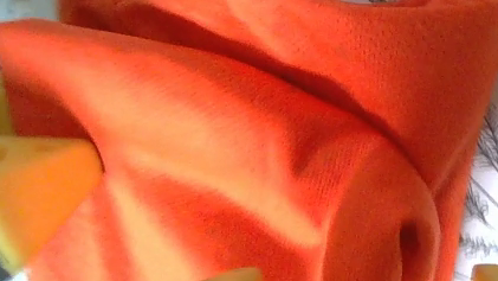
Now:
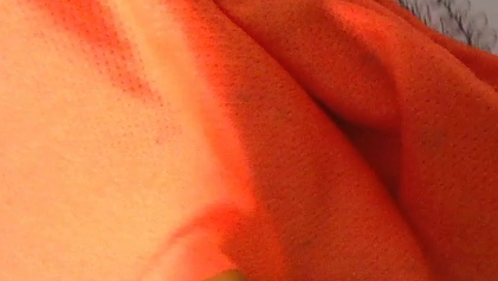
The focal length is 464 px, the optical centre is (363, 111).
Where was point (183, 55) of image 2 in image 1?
[154, 234]
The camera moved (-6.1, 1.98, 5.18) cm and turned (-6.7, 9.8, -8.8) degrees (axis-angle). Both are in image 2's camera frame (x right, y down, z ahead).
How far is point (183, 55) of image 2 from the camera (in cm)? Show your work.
Match in image 1: (154, 234)
Lens distortion: small
Corrected for the turn = (154, 234) rotated by (6.7, -9.8, 8.8) degrees = (41, 145)
Disparity in x = 41 - 183 = -142 px
Pixels from centre = 41 - 363 = -322 px
Depth = (focal length * move right - pixels from centre * move ahead) / disparity = (464 * (-6.1) - (-322) * 5.18) / (-142) = (-2830.4 - (-1667.96)) / (-142) = -1162.44 / (-142) = 8.2 cm
